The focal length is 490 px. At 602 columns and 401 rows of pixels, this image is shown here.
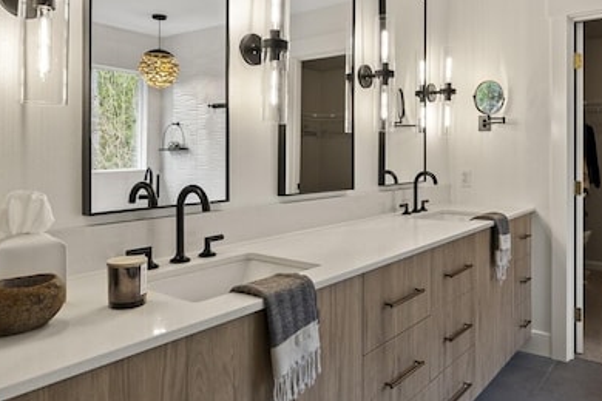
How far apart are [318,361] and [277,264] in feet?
1.38

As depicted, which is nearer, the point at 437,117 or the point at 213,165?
the point at 213,165

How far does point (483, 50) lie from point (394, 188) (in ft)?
3.96

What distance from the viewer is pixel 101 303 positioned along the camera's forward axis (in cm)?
124

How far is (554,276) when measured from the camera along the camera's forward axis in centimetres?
295

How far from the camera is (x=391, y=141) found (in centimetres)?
276

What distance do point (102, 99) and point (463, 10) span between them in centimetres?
261

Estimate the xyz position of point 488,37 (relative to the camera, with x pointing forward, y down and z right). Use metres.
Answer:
(3.10, -1.09, 1.26)

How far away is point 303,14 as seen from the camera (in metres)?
2.16

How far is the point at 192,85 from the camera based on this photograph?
1738mm

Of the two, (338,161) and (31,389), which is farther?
(338,161)

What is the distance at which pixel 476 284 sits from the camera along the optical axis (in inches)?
89.1

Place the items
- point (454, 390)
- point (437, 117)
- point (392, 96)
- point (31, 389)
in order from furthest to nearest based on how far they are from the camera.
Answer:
point (437, 117)
point (392, 96)
point (454, 390)
point (31, 389)

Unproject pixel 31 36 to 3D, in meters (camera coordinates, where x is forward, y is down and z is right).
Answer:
(1.29, -0.42, -0.67)

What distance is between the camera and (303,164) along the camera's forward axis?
7.28ft

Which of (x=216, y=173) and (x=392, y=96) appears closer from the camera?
(x=216, y=173)

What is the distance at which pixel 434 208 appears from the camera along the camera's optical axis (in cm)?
301

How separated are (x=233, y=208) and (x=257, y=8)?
0.80m

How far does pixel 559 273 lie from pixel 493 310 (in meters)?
0.78

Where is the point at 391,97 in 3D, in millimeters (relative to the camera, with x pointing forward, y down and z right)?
(2586, -557, 492)

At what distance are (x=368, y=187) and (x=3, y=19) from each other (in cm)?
179

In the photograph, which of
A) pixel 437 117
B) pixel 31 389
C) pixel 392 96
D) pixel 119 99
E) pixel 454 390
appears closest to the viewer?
pixel 31 389

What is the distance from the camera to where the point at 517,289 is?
2.79 metres
